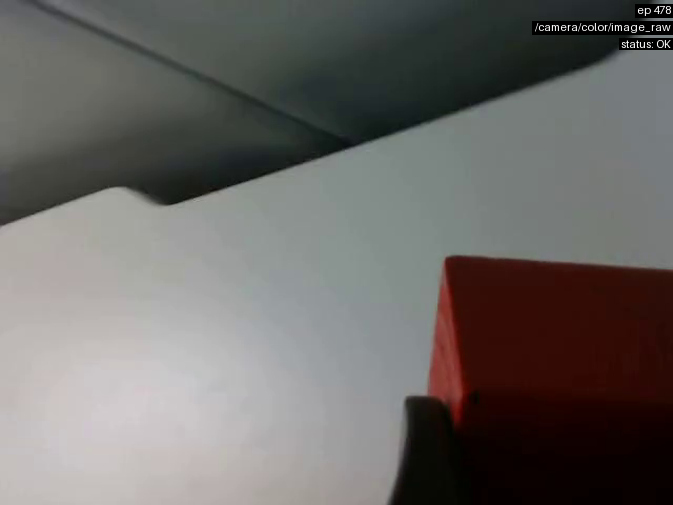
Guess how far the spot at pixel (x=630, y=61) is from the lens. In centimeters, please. 33.7cm
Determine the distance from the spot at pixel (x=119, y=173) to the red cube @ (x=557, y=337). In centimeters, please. 53.7cm
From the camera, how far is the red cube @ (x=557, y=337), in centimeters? 10.3cm
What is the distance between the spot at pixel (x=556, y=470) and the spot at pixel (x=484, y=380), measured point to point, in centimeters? 2.1cm
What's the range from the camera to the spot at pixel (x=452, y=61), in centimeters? 43.3cm
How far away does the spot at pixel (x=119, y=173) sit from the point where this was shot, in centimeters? 57.8cm
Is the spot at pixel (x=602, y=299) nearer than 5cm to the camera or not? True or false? false
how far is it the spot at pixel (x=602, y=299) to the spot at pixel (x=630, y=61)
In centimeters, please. 27.8cm
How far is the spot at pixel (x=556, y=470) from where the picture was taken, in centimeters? 10.5cm
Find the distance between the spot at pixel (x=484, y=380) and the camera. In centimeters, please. 9.9cm
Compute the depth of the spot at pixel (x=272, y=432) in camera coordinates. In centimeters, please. 44.2cm
